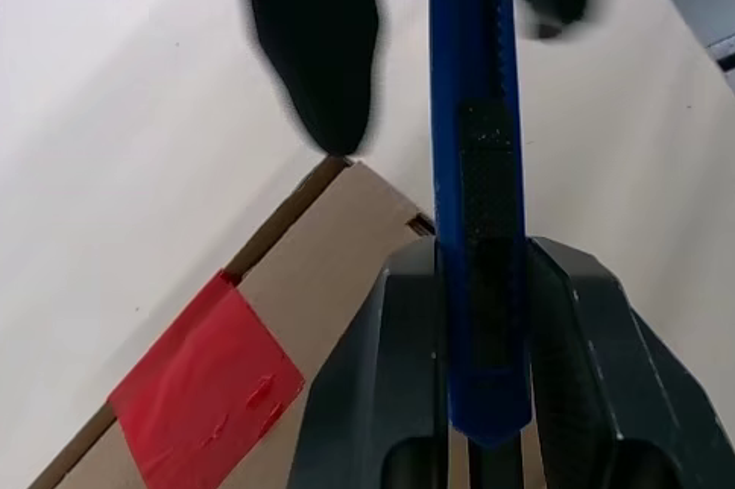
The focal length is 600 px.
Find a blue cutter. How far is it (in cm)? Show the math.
Location: (474, 82)
Edge pixels: (433, 151), (520, 148)
Size in pixels = √((520 − 433)² + (151 − 148)²) = 87 px
Actual size ≈ 1.4 cm
Distance from the camera = focal length × actual size ÷ size in pixels = 600 × 1.4 ÷ 87 = 9.7 cm
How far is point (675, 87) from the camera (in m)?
0.209
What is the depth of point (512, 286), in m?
0.092
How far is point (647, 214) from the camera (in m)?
0.192
